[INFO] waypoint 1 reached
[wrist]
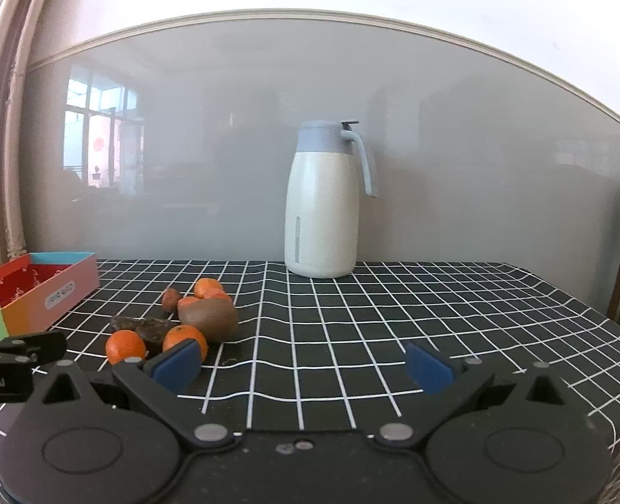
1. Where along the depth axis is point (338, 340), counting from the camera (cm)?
~32.6 cm
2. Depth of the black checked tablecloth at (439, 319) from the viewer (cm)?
~37.8 cm
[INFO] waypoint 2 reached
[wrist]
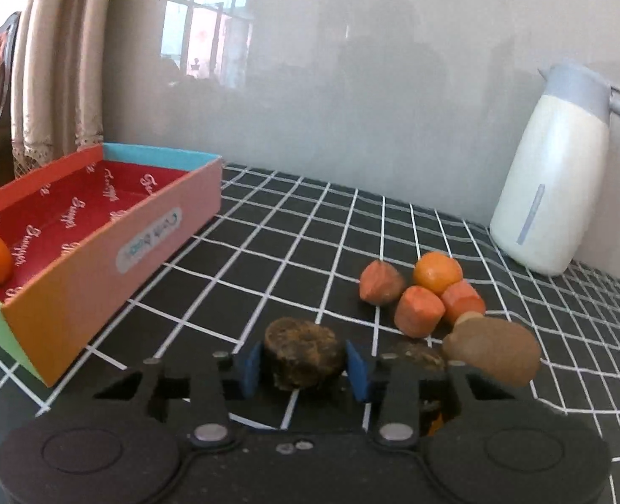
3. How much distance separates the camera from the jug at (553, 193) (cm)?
~26.6 cm
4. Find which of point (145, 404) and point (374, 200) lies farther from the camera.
Point (374, 200)
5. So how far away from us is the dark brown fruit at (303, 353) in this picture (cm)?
~12.0 cm
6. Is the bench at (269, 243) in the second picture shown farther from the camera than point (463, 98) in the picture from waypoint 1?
Nope
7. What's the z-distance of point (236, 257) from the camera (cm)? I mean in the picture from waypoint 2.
~23.9 cm
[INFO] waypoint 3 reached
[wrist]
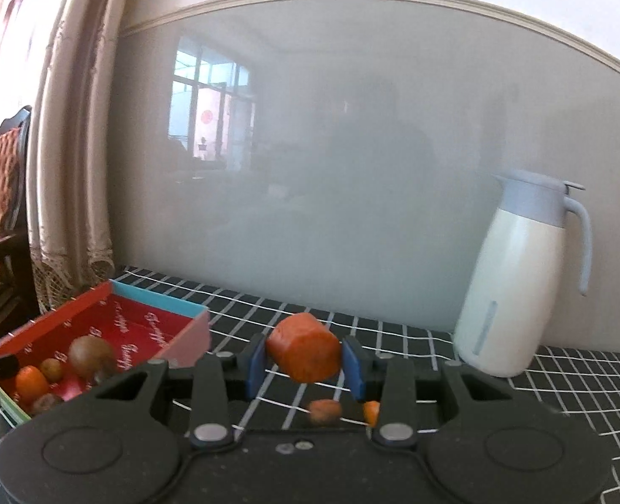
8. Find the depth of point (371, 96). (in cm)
~41.6 cm
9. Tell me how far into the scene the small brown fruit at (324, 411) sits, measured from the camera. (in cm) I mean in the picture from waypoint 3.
~24.8 cm
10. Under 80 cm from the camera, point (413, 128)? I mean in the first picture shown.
Yep
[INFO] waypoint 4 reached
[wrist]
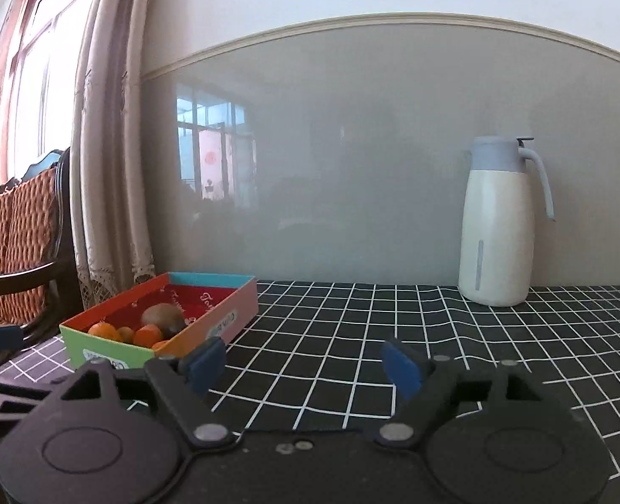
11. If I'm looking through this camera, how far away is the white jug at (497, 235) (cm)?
~40.0 cm
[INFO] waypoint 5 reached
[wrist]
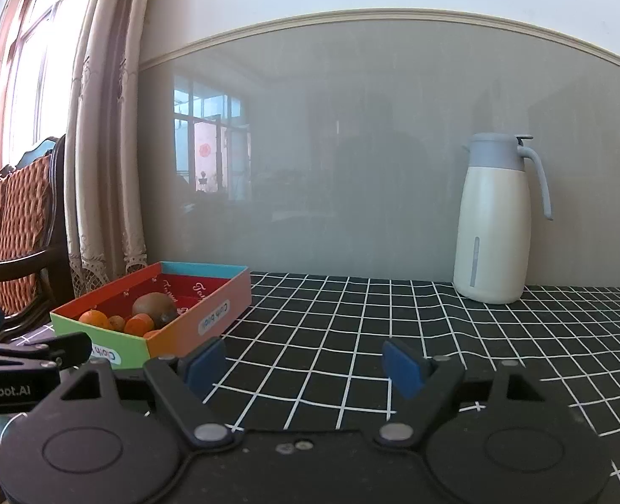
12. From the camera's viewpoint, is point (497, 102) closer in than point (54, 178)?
Yep
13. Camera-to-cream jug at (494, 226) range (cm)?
~40.2 cm
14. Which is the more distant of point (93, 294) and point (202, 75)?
Point (202, 75)
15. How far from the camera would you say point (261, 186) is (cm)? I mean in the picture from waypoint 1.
~59.7 cm
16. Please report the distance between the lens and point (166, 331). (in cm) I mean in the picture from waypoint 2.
~16.3 cm
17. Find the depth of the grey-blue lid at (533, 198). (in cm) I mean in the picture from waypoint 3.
~29.0 cm
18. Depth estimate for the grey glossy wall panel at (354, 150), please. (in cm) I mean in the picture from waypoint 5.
~55.4 cm
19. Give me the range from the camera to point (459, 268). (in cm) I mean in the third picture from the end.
~43.7 cm
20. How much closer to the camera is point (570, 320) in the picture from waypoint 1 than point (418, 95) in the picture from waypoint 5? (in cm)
15.5 cm
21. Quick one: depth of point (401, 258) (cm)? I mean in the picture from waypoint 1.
~64.6 cm
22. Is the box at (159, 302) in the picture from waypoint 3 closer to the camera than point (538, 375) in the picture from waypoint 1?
Nope
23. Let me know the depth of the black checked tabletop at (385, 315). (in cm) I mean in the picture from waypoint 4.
~42.7 cm
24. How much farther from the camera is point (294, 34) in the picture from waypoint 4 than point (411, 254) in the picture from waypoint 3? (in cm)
8.9 cm
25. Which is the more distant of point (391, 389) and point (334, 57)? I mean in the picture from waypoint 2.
Point (334, 57)
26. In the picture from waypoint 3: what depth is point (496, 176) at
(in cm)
~36.9 cm
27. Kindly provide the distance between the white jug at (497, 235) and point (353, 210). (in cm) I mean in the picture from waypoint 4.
~26.6 cm
